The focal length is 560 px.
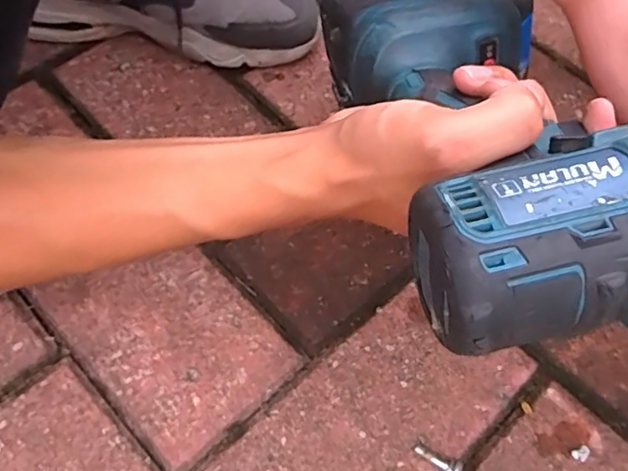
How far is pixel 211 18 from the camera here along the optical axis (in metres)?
0.460

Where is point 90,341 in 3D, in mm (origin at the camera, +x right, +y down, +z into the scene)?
(-149, 72, 390)

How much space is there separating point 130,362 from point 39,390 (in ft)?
0.186

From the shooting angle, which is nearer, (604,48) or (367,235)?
(604,48)

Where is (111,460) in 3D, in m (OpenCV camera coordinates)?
(-0.123, 0.138, 0.350)

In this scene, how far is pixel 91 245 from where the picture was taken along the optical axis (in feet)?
0.794

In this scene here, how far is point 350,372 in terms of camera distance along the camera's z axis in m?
0.377

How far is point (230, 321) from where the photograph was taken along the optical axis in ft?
1.298

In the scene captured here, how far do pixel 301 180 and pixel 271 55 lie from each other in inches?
11.13

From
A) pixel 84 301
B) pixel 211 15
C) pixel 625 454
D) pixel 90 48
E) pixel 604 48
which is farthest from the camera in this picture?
pixel 90 48

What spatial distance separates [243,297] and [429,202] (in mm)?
251

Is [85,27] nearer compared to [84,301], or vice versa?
[84,301]

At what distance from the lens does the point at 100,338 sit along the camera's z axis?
0.390m

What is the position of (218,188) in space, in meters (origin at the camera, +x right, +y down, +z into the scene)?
(-0.040, -0.019, 0.243)

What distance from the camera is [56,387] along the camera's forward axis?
0.374 m

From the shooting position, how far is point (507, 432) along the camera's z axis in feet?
1.168

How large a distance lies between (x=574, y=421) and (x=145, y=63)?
44.4 centimetres

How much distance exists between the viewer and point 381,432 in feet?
1.169

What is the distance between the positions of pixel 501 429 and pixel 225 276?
218mm

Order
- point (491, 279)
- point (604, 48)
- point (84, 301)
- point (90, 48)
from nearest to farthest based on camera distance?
point (491, 279) < point (604, 48) < point (84, 301) < point (90, 48)

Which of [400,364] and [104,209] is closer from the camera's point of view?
[104,209]

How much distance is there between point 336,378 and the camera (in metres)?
0.375
